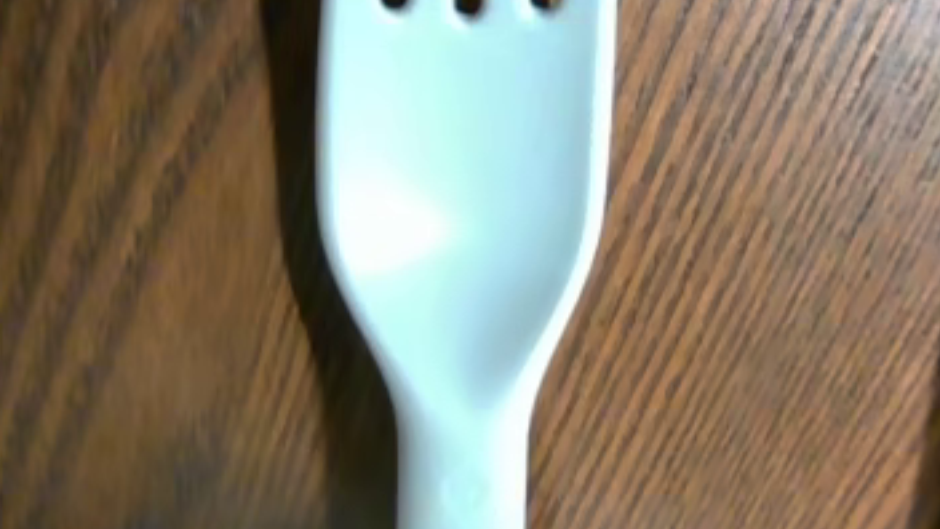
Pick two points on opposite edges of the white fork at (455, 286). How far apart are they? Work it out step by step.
True span ~ 2.2 cm
Opposite edges: (338, 281), (578, 293)
Apparent span = sqrt((578 - 338)**2 + (293 - 281)**2) = 240 px
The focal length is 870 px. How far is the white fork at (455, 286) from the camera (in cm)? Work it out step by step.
Depth = focal length * true span / apparent span = 870 * 2.2 / 240 = 8.0 cm
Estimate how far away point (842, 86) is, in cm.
7.8
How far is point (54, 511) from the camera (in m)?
0.094
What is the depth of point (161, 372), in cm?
8.8
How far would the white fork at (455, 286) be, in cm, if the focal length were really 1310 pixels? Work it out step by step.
Depth = focal length * true span / apparent span = 1310 * 2.2 / 240 = 12.0 cm
